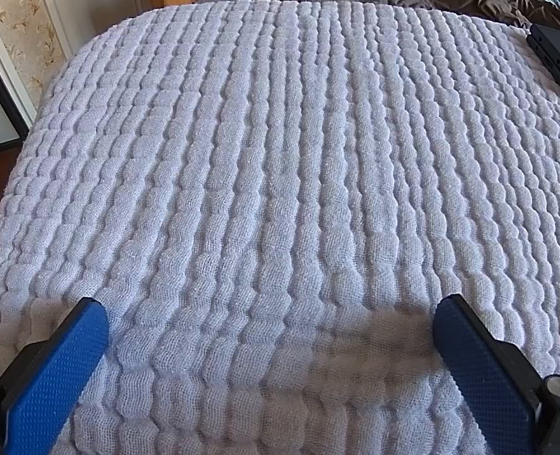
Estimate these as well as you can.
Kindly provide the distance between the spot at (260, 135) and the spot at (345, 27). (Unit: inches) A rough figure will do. 4in
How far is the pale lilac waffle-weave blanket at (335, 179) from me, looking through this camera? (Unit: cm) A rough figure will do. 14cm
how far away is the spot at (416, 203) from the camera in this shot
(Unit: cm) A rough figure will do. 14cm
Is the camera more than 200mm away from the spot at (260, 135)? no
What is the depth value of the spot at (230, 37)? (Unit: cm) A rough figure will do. 19cm
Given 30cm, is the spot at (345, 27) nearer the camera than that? yes
